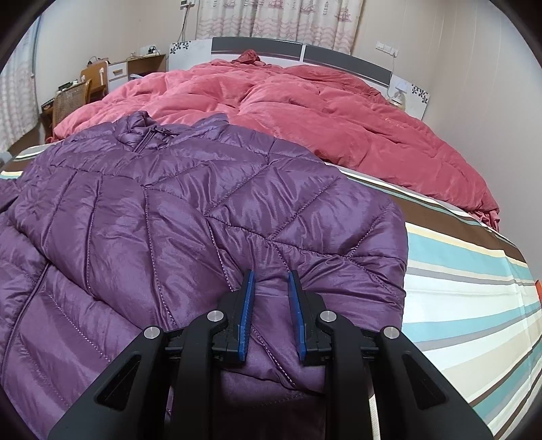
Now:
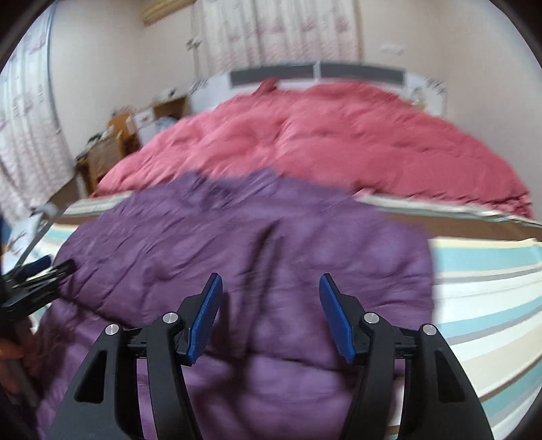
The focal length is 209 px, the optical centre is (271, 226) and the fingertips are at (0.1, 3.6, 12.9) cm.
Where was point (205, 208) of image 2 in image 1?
[140, 146]
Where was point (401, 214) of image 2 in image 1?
[366, 186]
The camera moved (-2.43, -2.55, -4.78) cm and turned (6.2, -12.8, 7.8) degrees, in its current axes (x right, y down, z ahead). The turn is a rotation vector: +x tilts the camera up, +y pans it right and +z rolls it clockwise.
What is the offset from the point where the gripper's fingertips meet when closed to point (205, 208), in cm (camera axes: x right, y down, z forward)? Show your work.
Same point in image 1: (140, 146)
Lens distortion: too large to triangulate
Depth ≈ 28.2 cm
Right of the camera ≈ -9.2 cm
Down from the camera ≈ -2.5 cm
Offset = (right, down, depth) - fingertips = (-9.2, -2.5, 28.2) - (0.1, 3.6, 12.9) = (-9.3, -6.1, 15.3) cm
Between the fingers? no
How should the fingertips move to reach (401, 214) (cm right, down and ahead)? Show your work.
Same point in image 1: (366, 186)
Lens distortion: too large to triangulate
Depth ≈ 25.8 cm
Right of the camera ≈ 18.7 cm
Down from the camera ≈ -1.7 cm
Offset = (right, down, depth) - fingertips = (18.7, -1.7, 25.8) - (0.1, 3.6, 12.9) = (18.6, -5.3, 12.9) cm
Between the fingers? no
